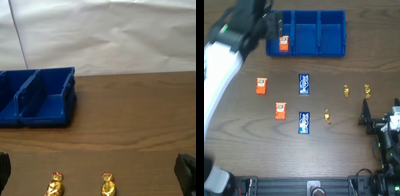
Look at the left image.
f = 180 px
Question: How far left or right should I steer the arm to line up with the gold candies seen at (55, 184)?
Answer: left by 58 mm

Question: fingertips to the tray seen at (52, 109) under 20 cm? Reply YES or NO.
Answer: NO

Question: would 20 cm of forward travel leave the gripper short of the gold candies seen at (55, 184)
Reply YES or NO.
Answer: NO

